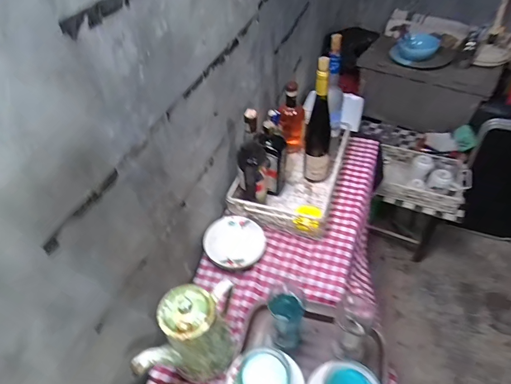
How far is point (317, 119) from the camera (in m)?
0.850
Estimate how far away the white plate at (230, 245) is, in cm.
85.2
